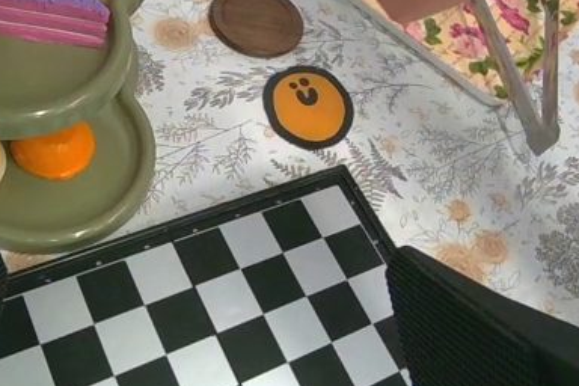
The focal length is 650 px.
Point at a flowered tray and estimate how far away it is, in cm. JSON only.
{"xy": [447, 38], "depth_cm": 64.8}
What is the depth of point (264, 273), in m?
0.46
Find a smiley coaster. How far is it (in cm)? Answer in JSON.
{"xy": [309, 109], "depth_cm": 56.8}
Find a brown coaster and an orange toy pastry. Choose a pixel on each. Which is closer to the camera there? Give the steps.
Brown coaster: at (255, 18), depth ≈ 60.8 cm
Orange toy pastry: at (56, 154), depth ≈ 47.0 cm
Depths: 47.0 < 60.8
Closer to the camera: orange toy pastry
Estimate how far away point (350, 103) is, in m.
0.58
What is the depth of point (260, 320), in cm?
43.8
